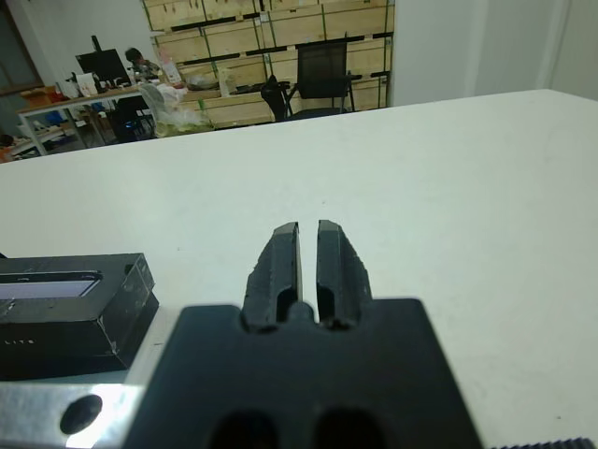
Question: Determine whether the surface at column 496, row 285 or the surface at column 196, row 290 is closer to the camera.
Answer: the surface at column 496, row 285

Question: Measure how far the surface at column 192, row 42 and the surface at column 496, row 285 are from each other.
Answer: roughly 3141 mm

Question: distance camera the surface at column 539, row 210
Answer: roughly 224 mm

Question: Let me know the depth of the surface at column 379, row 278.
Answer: roughly 185 mm

